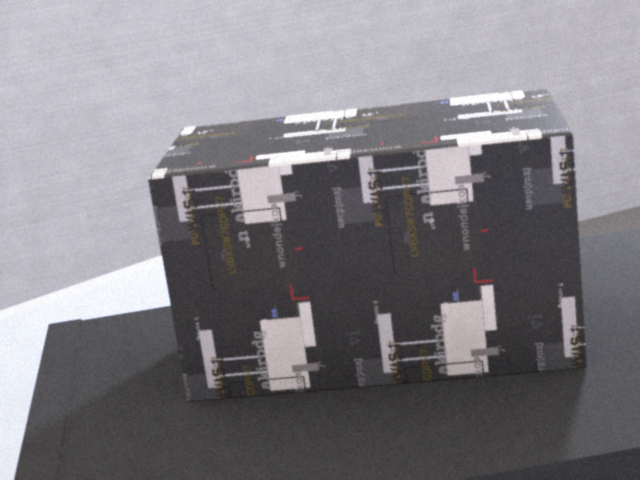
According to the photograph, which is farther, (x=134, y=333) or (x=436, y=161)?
(x=134, y=333)

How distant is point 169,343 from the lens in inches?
16.92

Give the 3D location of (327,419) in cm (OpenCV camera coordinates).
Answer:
(0.2, 5.4, 36.0)

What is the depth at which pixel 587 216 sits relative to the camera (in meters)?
3.936

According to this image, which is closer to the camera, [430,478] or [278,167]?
[430,478]

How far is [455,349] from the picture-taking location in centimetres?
37.0

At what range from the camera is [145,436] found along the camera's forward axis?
364 mm

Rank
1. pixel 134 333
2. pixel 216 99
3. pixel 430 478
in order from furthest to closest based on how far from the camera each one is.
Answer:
1. pixel 216 99
2. pixel 134 333
3. pixel 430 478

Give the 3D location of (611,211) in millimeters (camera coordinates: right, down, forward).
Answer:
(959, -94, 3966)

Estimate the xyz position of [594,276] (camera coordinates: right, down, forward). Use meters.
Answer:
(0.100, 0.013, 0.439)

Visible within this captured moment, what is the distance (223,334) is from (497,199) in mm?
94

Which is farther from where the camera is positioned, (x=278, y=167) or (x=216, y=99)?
(x=216, y=99)

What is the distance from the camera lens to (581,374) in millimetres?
367

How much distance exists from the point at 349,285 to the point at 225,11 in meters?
3.033

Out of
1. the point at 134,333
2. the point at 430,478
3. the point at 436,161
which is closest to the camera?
the point at 430,478

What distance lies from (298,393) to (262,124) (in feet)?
0.299

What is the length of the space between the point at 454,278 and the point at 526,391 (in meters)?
0.040

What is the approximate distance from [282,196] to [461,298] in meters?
0.062

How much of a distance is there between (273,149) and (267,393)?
77 millimetres

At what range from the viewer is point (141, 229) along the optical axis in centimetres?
339.2

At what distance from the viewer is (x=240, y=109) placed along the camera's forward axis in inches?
134.12

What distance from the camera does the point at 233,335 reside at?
0.373 metres

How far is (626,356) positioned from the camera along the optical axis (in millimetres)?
374
